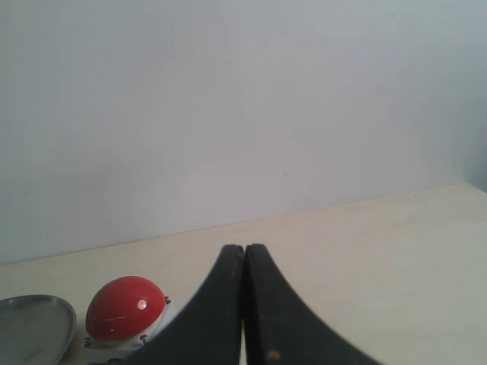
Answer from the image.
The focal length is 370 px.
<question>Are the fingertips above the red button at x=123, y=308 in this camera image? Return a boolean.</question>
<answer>true</answer>
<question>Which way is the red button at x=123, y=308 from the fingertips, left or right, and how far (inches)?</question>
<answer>left by 5.1 inches</answer>
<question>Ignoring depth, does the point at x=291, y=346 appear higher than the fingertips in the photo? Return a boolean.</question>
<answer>false</answer>
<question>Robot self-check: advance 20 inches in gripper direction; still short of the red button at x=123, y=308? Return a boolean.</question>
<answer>false</answer>
